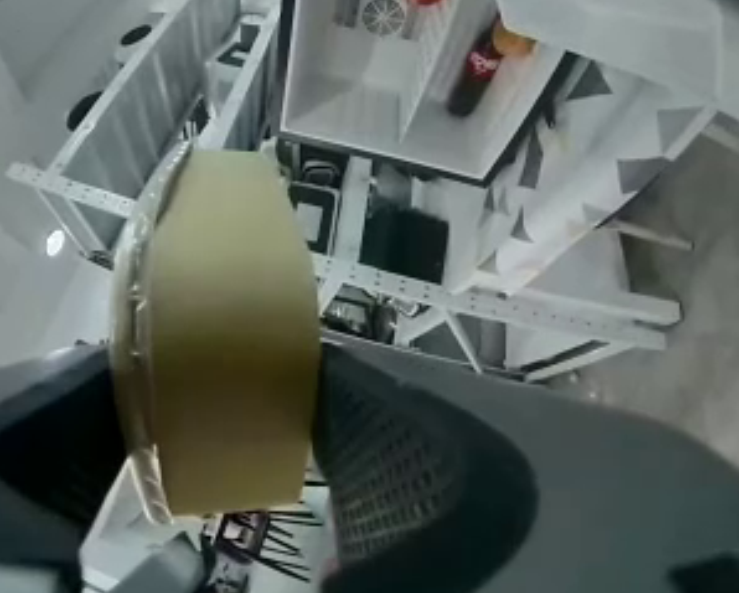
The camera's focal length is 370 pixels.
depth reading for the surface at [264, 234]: 0.09 meters
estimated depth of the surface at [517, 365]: 1.56 meters
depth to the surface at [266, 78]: 1.41 meters
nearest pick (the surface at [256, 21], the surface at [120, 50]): The surface at [120, 50]
